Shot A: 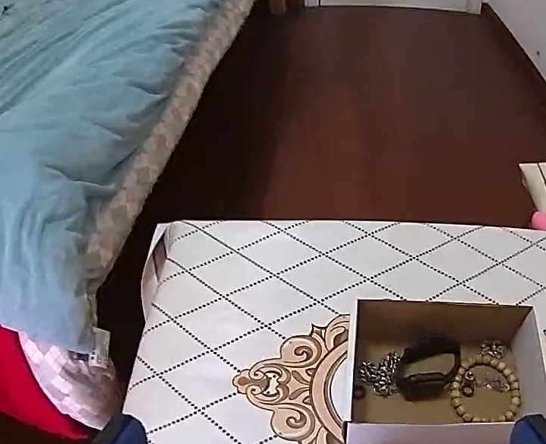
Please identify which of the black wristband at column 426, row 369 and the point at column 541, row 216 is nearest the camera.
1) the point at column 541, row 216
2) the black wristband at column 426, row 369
2

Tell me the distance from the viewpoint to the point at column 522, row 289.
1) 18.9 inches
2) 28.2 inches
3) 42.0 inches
1

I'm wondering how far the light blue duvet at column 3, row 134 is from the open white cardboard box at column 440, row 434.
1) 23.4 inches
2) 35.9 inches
1

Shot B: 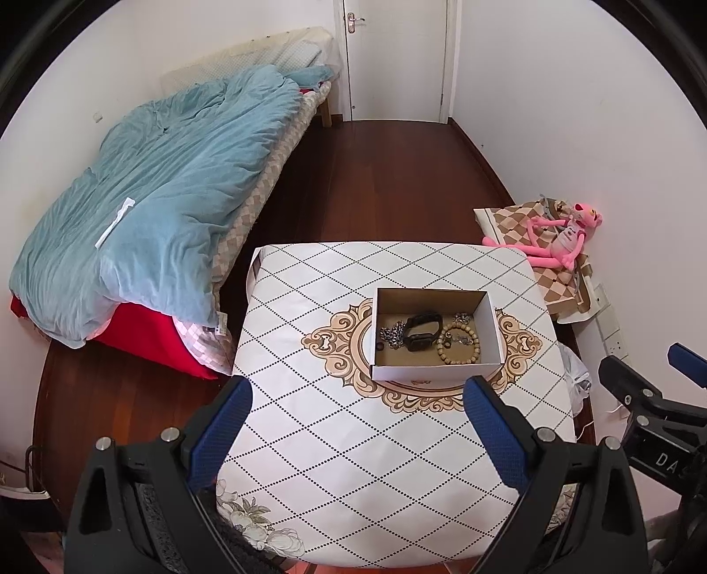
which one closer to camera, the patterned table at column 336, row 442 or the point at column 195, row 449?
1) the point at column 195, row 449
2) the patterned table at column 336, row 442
1

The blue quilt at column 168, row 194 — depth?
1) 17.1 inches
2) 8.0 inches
1

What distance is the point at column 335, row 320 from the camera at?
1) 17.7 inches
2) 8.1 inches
1

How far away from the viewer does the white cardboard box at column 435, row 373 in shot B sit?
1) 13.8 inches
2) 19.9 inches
1

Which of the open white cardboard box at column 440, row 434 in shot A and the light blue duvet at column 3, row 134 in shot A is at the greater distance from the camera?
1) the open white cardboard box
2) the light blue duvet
2

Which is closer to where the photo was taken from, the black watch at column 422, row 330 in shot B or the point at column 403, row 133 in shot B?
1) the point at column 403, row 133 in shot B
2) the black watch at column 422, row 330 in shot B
2

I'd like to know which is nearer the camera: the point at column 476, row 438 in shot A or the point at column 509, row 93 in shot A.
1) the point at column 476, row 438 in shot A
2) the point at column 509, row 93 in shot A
1

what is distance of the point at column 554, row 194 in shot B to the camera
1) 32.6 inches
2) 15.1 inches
1

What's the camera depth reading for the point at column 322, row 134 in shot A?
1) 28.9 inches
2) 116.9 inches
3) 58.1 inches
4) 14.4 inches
3

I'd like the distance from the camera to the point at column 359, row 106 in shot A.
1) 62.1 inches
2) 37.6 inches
1

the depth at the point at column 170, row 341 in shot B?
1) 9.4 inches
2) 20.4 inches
2

